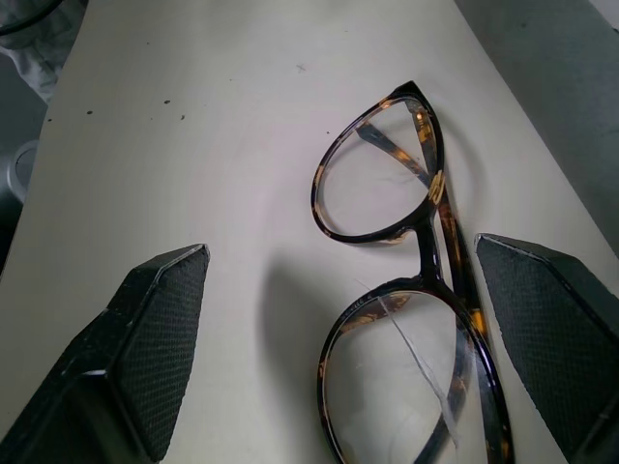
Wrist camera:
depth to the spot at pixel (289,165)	0.138 m.
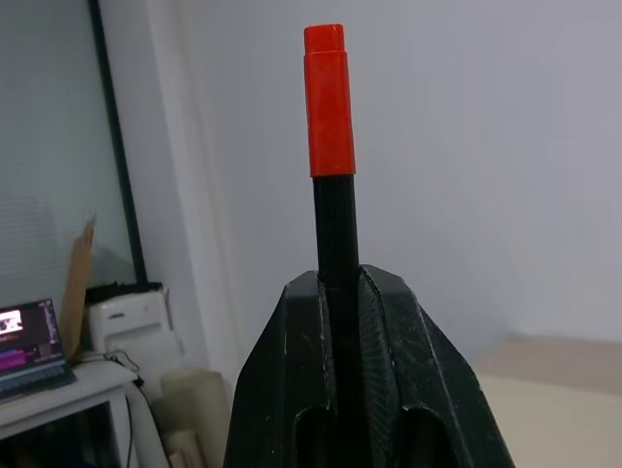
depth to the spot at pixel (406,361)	0.064 m.
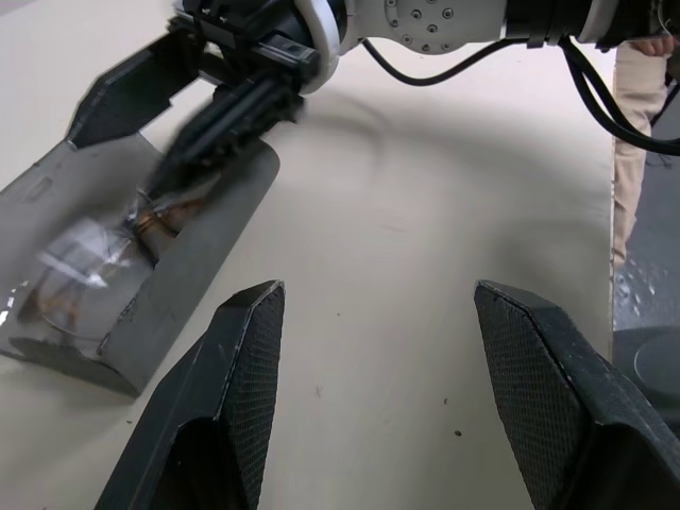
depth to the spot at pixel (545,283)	0.221 m.
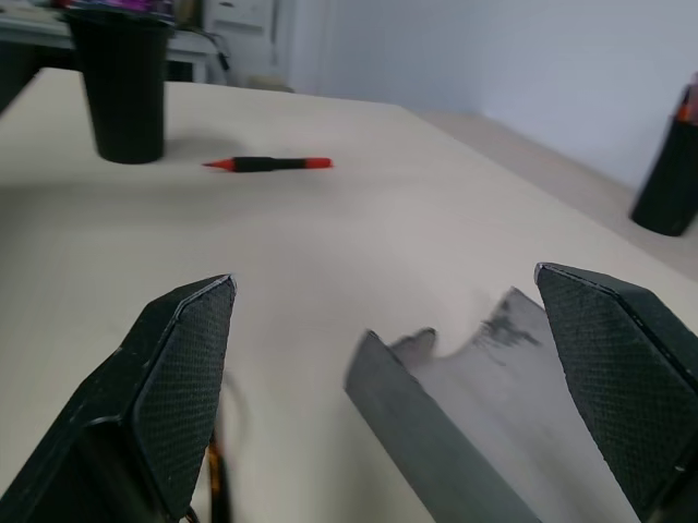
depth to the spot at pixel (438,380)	0.219 m.
